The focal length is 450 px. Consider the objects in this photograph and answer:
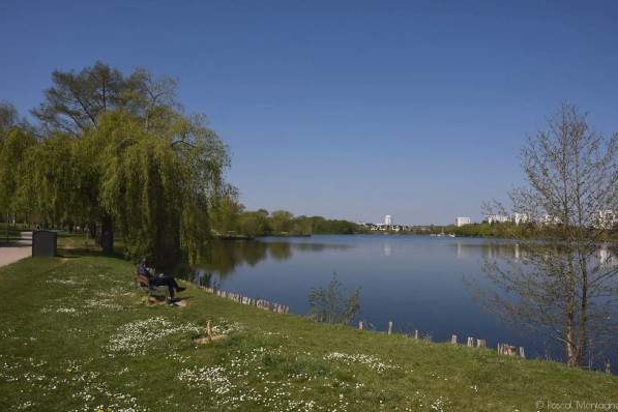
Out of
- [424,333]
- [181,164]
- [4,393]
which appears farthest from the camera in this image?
[181,164]

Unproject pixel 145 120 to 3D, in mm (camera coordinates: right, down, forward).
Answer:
(-11255, -5873, 30731)

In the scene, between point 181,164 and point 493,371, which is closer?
point 493,371

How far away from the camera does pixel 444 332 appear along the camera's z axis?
2087 cm

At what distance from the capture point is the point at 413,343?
11.4m

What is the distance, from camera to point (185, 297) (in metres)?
17.5

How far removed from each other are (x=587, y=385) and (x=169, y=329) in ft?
31.0

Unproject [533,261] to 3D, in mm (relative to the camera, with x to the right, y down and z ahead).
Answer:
(6775, 1672, 13461)

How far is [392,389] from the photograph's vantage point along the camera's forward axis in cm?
747

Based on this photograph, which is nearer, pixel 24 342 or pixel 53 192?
pixel 24 342

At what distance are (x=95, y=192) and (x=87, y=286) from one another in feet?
39.8

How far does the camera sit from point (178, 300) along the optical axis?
16.5 m

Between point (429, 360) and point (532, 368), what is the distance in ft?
6.91

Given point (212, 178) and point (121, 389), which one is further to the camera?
point (212, 178)

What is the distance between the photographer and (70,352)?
9411 millimetres

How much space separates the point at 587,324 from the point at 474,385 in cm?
725

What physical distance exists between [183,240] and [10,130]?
16834mm

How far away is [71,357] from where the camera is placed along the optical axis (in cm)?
906

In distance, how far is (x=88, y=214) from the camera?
29.6m

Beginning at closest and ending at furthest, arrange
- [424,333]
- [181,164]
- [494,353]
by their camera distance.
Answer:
[494,353] → [424,333] → [181,164]

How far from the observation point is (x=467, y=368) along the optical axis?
8.99 metres

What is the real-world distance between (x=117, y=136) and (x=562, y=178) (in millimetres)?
23888

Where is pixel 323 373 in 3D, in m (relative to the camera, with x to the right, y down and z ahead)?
(0.27, 3.07, 8.21)
